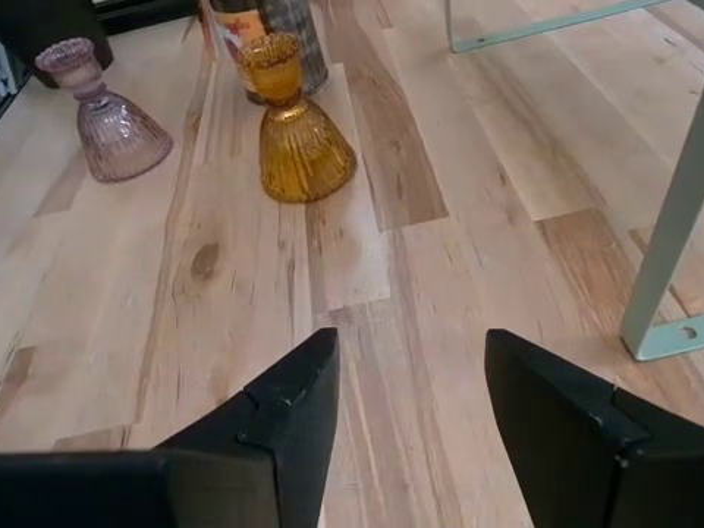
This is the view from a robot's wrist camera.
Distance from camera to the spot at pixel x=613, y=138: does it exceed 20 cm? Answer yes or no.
yes
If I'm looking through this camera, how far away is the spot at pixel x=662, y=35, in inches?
14.6 in
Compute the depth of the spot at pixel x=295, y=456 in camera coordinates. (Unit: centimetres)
6.7 cm
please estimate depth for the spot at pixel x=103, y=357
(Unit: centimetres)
27.1 cm
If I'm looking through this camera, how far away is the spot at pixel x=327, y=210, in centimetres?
31.3 cm
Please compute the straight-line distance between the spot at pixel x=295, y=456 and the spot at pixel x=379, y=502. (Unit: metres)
0.143 m
